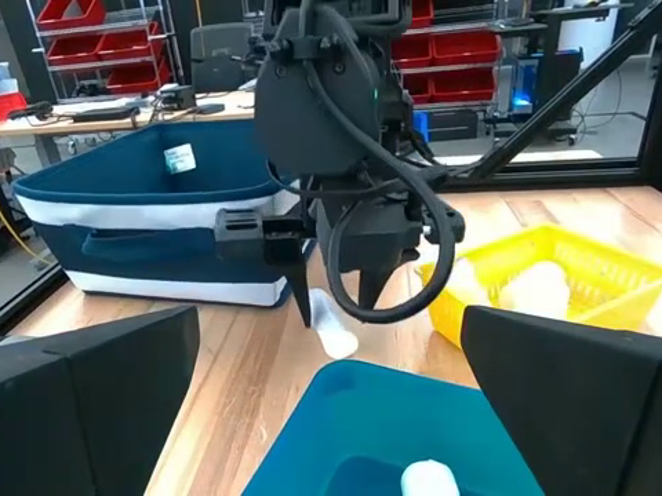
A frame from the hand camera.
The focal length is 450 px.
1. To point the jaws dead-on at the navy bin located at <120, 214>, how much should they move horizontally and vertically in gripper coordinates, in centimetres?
16.0 cm to the left and 4.4 cm down
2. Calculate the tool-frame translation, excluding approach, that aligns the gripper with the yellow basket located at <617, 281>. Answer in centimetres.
23.9 cm to the right and 8.4 cm down
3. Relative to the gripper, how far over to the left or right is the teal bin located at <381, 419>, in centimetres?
3.9 cm to the right
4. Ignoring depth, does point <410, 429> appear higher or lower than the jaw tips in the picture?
Lower
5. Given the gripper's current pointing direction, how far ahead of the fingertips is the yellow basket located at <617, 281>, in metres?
Roughly 0.219 m
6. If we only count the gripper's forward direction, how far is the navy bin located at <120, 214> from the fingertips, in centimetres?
Roughly 27.2 cm
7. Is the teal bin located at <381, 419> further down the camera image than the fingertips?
Yes
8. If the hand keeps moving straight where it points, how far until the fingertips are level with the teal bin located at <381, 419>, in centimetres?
Roughly 10.9 cm
